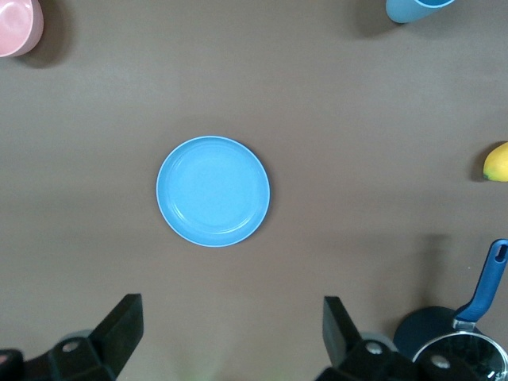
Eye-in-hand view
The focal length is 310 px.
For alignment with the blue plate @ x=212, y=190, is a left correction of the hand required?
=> yes
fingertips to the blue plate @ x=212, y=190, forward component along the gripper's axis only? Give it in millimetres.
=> approx. 396 mm
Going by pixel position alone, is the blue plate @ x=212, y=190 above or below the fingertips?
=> above
